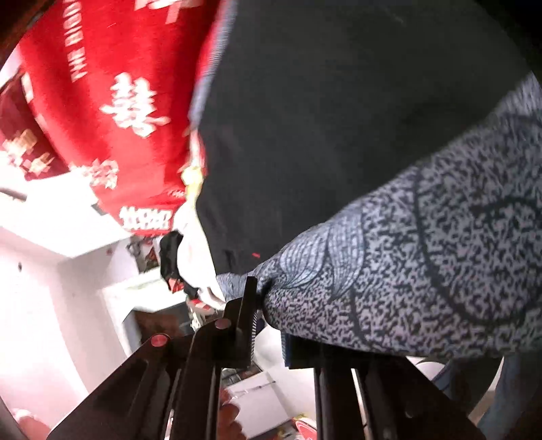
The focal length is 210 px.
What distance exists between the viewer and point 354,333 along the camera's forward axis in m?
0.060

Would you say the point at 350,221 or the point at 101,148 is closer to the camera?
the point at 350,221

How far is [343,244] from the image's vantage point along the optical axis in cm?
7.4

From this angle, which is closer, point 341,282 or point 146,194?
point 341,282

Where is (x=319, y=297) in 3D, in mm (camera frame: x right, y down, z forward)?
(19, 25, 75)

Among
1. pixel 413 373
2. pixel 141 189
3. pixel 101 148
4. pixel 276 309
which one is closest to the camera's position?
pixel 413 373

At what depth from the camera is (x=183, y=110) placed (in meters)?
0.422

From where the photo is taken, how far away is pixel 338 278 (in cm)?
7.0

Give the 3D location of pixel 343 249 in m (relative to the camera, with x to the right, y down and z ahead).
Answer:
(0.027, 0.006, 0.073)

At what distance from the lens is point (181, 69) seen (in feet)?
0.964

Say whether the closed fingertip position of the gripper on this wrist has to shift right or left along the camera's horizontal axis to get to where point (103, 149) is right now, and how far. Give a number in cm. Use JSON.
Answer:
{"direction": "left", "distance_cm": 56.5}

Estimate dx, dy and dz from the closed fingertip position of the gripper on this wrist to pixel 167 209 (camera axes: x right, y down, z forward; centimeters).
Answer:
(-52.6, -15.5, 86.8)

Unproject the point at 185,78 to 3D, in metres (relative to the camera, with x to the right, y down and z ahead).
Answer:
(-0.171, -0.318, 0.324)

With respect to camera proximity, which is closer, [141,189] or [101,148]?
[101,148]

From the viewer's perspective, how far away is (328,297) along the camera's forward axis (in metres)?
0.072

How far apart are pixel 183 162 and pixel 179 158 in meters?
0.038

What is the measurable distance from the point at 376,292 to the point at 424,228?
25 millimetres

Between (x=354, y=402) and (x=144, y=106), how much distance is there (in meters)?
0.572

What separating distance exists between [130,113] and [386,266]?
593mm

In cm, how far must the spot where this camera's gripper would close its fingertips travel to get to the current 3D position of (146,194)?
92.6

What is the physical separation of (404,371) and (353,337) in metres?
0.026

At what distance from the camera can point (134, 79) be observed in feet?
0.939

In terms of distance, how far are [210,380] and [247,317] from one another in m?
0.038

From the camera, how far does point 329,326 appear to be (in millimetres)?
68

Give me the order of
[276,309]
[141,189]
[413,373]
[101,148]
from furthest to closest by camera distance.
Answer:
[141,189] > [101,148] > [276,309] > [413,373]

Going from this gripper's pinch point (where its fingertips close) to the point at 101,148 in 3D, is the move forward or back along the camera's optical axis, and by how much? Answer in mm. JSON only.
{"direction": "forward", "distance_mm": 376}

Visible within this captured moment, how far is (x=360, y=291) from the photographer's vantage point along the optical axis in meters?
0.061
